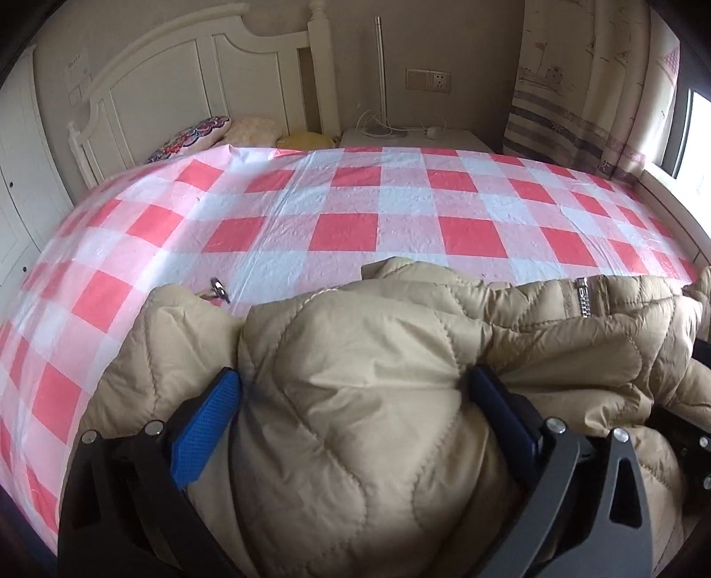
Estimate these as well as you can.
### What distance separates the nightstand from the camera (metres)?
0.866m.

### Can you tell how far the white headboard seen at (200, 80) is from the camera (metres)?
Maybe 0.750m.

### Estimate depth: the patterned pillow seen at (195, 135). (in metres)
Estimated at 0.687m.

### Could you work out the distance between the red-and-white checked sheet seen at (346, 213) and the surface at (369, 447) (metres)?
Roughly 0.235m.

